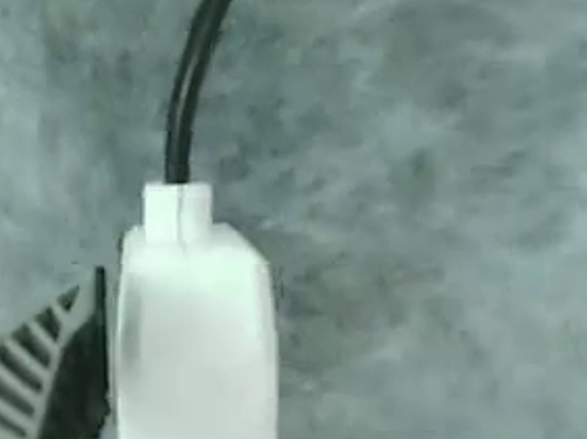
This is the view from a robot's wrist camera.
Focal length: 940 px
(1) Estimate the camera's range to the spot at pixel [142, 86]. (Unit: centimetres) Just the number.
Solution: 13.0
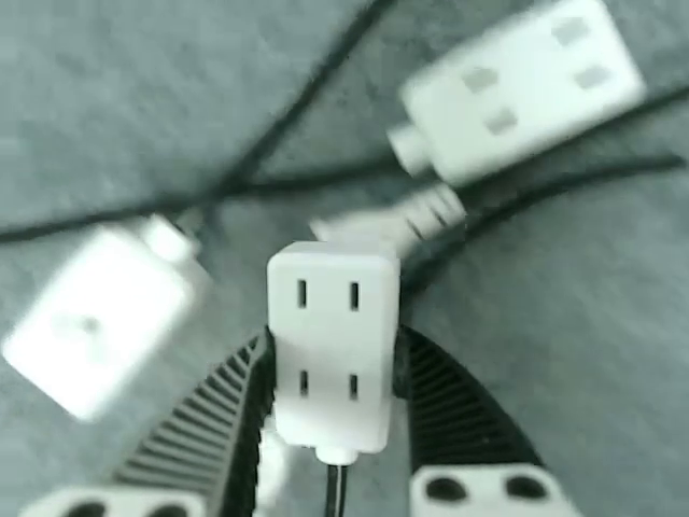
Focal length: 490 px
(2) Estimate the camera's range to the white outlet socket located at [332, 324]. (Unit: centimetres) Just the number.
Solution: 11.1
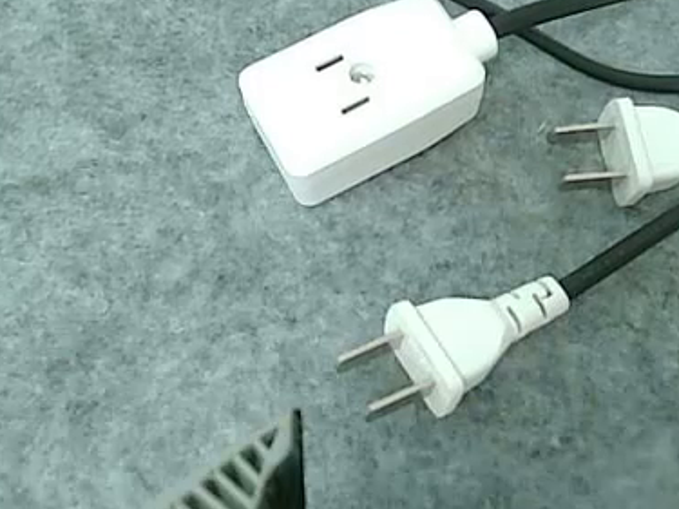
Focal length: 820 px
(3) Estimate the camera's range to the single socket located at [359, 93]. (Unit: centimetres) Just the number.
Solution: 15.8
